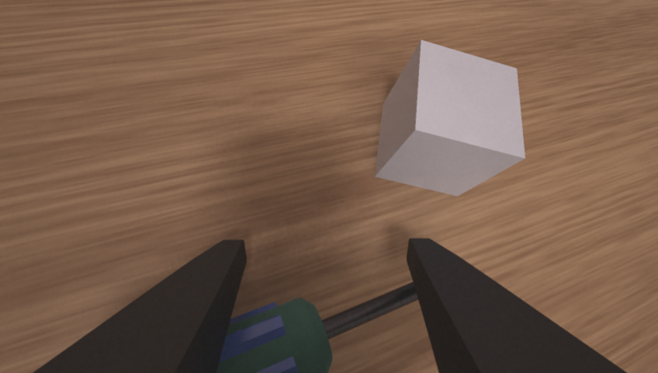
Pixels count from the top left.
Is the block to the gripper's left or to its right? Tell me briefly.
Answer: Confirmed: right.
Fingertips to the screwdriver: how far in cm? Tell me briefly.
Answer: Approximately 2.6 centimetres.
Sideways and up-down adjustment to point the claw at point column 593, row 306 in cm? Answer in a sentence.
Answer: Shift 10.6 centimetres right and 3.8 centimetres down.
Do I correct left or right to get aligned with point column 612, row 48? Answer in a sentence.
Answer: I'd say right.
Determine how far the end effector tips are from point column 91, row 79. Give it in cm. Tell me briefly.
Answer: 10.8 centimetres away.
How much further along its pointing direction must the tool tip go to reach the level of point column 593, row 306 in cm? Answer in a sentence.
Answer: I'd say 1.0 centimetres.
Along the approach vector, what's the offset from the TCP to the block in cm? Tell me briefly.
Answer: Roughly 1.7 centimetres.
